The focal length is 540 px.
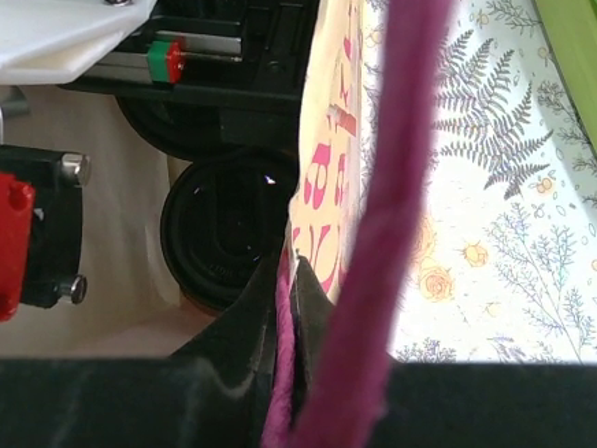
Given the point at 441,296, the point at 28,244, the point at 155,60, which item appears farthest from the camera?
the point at 441,296

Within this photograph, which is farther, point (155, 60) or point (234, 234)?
point (234, 234)

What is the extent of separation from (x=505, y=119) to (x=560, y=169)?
6.1cm

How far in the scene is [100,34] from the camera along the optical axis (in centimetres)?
10.4

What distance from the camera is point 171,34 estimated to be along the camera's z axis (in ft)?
0.400

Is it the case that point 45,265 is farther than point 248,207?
No

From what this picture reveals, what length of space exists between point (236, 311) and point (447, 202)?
1.100 feet

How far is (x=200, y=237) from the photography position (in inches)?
10.34

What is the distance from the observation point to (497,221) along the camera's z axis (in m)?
0.421

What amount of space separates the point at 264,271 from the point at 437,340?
1.021 feet

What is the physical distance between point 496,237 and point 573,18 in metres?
0.167

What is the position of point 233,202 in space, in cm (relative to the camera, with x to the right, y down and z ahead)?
(-3.2, -1.1, 26.1)

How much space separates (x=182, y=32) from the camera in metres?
0.123

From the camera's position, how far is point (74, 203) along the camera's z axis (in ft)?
0.338

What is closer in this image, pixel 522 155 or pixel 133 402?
pixel 133 402

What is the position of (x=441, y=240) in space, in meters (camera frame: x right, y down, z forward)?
(0.109, 0.012, 0.412)

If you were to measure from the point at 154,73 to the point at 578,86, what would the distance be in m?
0.381

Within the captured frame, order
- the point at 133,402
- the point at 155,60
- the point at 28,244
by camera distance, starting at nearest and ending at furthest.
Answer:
the point at 133,402 → the point at 28,244 → the point at 155,60

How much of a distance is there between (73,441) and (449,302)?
0.405m

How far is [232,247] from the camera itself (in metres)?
0.262

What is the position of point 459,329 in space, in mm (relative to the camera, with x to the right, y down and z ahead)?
(122, 80, 414)

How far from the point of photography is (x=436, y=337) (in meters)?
0.411

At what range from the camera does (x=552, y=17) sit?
0.403 metres
